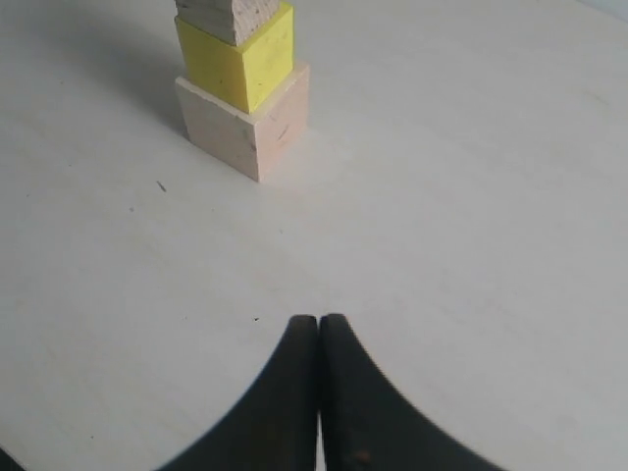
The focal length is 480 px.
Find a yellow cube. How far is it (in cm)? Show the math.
Location: (242, 74)
Edge pixels: (188, 68), (293, 54)
Span in the image = sqrt((293 - 188)^2 + (68 - 54)^2) = 106 px
Actual span ≈ 8.1 cm
Depth = focal length * actual span / span in the image = 480 * 8.1 / 106 = 36.7 cm
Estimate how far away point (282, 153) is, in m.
0.449
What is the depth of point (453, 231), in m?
0.422
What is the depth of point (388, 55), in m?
0.525
